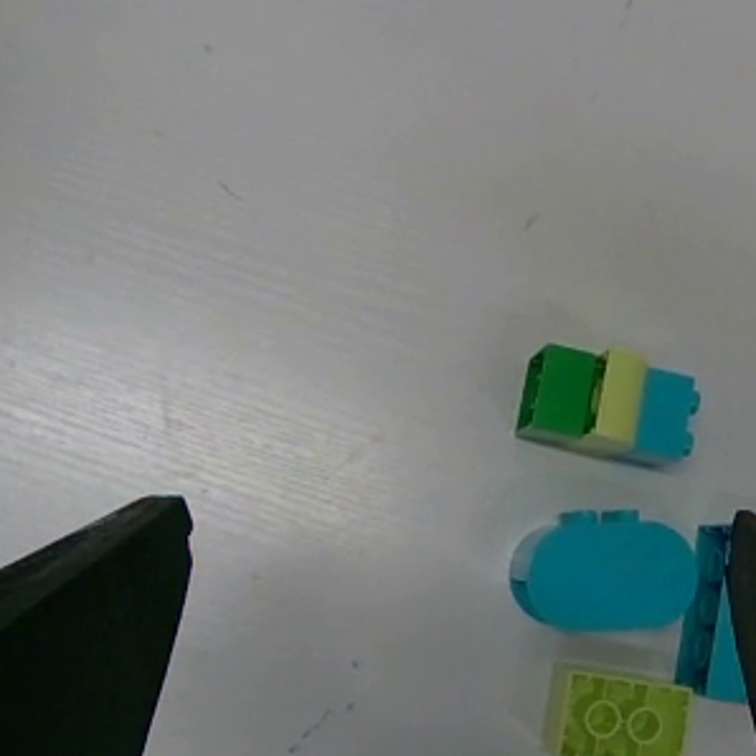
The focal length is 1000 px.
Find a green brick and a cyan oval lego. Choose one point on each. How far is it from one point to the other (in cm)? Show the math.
Green brick: pixel (556, 397), depth ≈ 35.4 cm
Cyan oval lego: pixel (612, 572), depth ≈ 35.2 cm
Gap across the image ≈ 6.5 cm
Depth gap = 35.4 − 35.2 = 0.2 cm
Straight-line distance = √(gap across the image² + depth gap²) = √(6.5² + 0.2²) = 6.5 cm
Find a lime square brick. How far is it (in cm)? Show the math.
Pixel: (607, 719)
Opposite edges: (548, 709), (686, 730)
Size in pixels = √((686 − 548)² + (730 − 709)²) = 140 px
True size ≈ 5.1 cm
Depth = focal length × true size / size in pixels = 1000 × 5.1 / 140 = 36.4 cm
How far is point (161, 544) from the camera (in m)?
0.140
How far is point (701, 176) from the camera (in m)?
0.410
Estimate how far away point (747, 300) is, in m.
0.407
